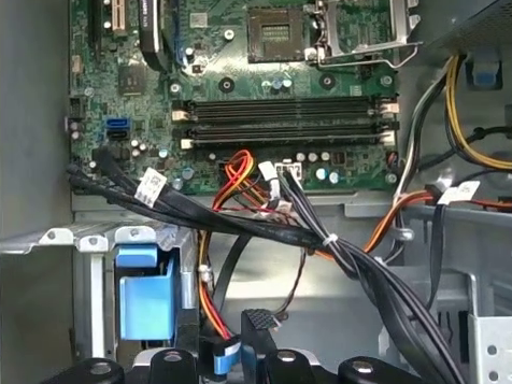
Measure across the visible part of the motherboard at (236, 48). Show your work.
True size ~ 23.8 cm
Opposite edges: (71, 48), (395, 48)
Apparent size = 395 - 71 = 324 px
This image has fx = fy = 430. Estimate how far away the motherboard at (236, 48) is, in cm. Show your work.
Depth = focal length * true size / apparent size = 430 * 23.8 / 324 = 31.6 cm
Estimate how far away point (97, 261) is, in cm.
18.4
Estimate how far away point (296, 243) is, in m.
0.27
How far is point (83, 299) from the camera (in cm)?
33.5
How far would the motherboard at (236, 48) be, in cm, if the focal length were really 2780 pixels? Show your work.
Depth = focal length * true size / apparent size = 2780 * 23.8 / 324 = 204.2 cm
